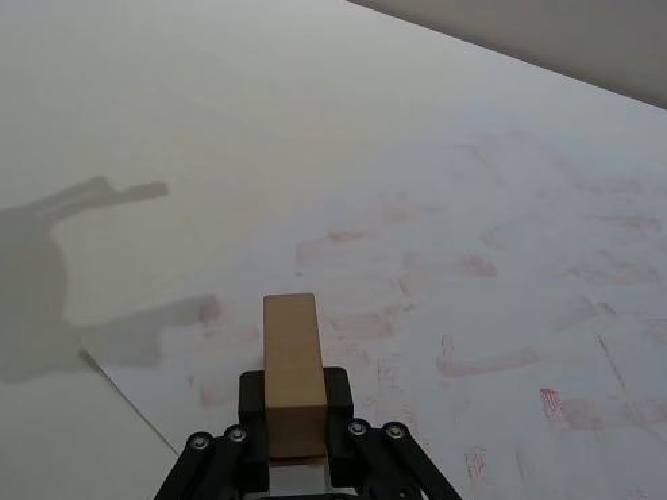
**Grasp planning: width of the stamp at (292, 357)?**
Somewhere near 1.9cm.

